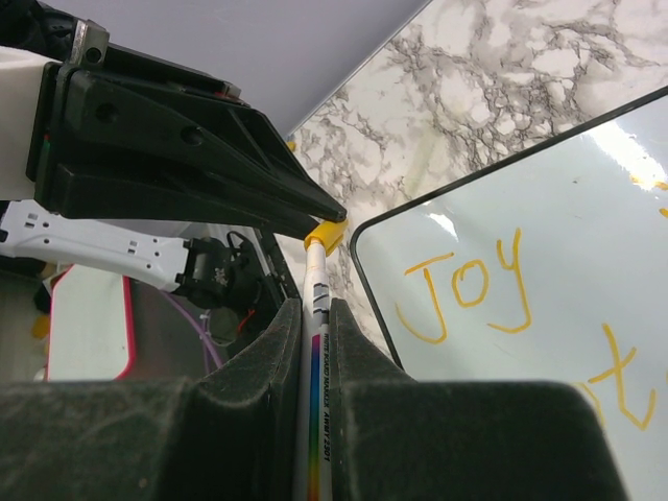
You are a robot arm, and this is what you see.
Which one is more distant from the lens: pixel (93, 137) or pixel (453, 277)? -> pixel (453, 277)
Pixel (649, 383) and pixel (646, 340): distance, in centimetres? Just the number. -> 3.1
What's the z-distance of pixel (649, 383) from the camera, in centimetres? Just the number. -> 28.4
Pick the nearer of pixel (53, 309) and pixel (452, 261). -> pixel (452, 261)
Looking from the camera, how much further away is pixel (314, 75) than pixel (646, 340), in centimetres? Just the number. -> 45.8
